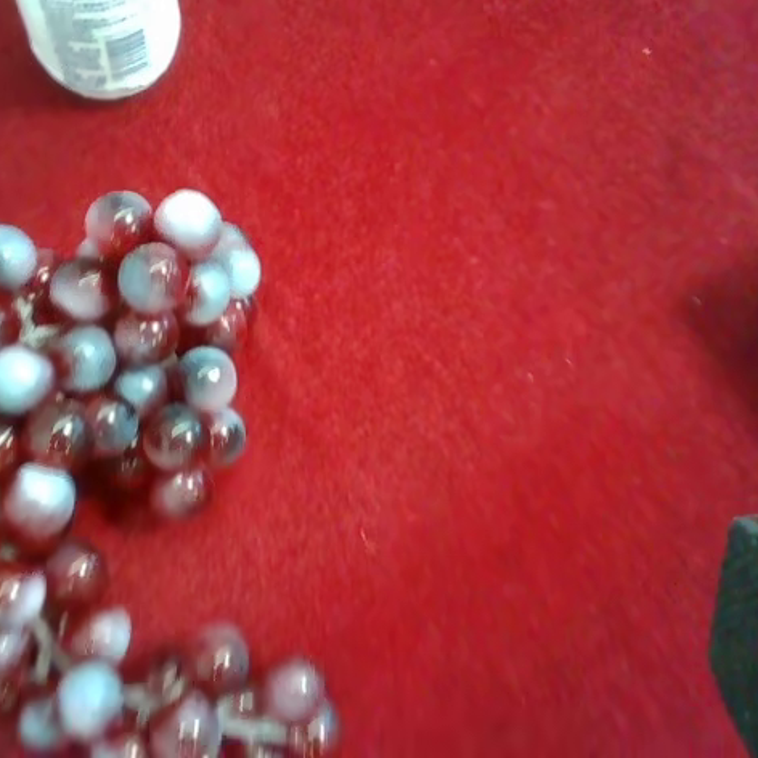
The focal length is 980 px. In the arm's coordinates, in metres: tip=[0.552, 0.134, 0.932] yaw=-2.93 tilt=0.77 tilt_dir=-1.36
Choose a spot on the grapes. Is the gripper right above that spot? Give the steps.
Grapes: pixel (53, 405)
Going straight down, the gripper lands at: (300, 679)
Gap right in the image ≈ -0.064 m
Gap up in the image ≈ 0.071 m
Image right, in the arm's axes = (cos(yaw), sin(yaw)) = (cos(-2.93), sin(-2.93)) = (-0.978, -0.210)
Image up, in the arm's axes = (-sin(yaw), cos(yaw)) = (0.210, -0.978)
Move = gap right × image right + gap up × image up = -0.064 × (-0.978, -0.210) + 0.071 × (0.210, -0.978) = (0.078, -0.056) m
New position = tip + move = (0.552, 0.134) + (0.078, -0.056) = (0.630, 0.078) m
Length of the move = √(0.078² + (-0.056)²) = 0.096 m
Lined up (within 0.02 m)? 0.096 ≥ 0.02, so no
